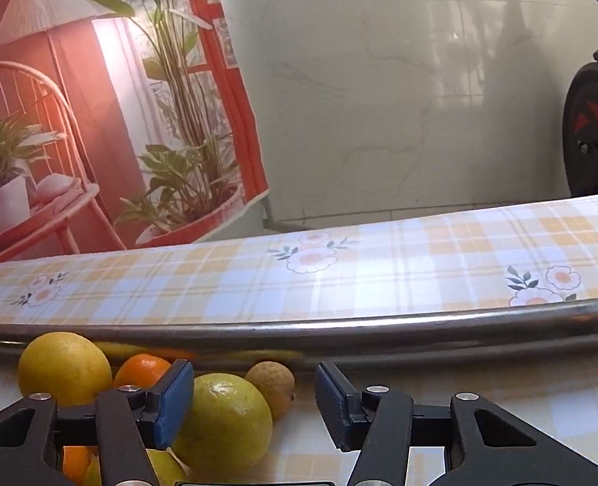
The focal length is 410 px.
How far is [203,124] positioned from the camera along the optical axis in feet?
3.193

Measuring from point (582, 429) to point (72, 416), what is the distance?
20.3 cm

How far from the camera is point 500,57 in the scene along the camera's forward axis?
1.048 m

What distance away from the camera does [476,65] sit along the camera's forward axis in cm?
107.4

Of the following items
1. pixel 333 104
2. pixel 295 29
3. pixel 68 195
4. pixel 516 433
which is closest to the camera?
pixel 516 433

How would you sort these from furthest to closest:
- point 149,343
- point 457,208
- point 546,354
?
1. point 457,208
2. point 149,343
3. point 546,354

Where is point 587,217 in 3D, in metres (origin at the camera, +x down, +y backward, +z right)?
(-0.028, -0.292, 0.254)

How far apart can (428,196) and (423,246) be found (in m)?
1.065

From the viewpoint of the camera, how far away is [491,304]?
229 mm

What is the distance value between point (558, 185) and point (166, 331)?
1406 mm

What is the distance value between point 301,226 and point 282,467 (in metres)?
1.172

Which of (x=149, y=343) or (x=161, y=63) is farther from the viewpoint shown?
(x=161, y=63)

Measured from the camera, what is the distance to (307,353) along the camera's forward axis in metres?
0.201

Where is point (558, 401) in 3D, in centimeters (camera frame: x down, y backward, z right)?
(7.3, -15.9, 12.9)

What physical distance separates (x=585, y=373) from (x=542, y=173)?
1.269 meters

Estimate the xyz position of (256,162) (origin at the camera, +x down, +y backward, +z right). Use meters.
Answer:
(-0.229, -1.141, -0.119)

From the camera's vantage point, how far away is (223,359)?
0.691 feet

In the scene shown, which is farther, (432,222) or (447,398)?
(432,222)

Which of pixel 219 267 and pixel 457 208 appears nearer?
pixel 219 267

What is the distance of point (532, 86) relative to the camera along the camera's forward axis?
1.069 metres

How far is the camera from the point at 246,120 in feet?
3.546

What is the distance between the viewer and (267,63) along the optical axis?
3.726ft

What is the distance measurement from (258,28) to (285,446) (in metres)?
1.169
